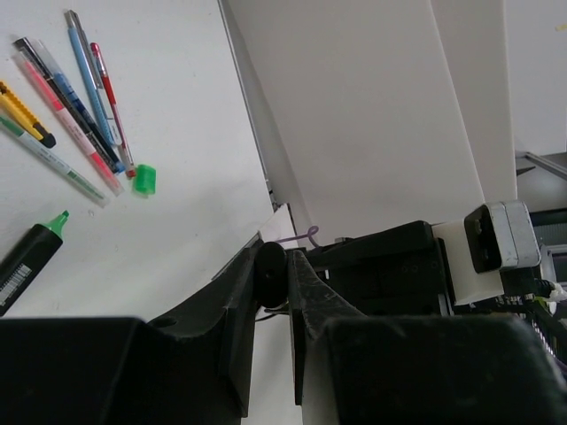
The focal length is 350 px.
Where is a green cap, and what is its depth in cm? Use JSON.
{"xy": [144, 181], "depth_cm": 41.3}
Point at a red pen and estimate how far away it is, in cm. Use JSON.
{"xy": [125, 150], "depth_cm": 39.7}
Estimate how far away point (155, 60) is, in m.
0.48
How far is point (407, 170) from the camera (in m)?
0.82
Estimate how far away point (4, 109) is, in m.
0.29
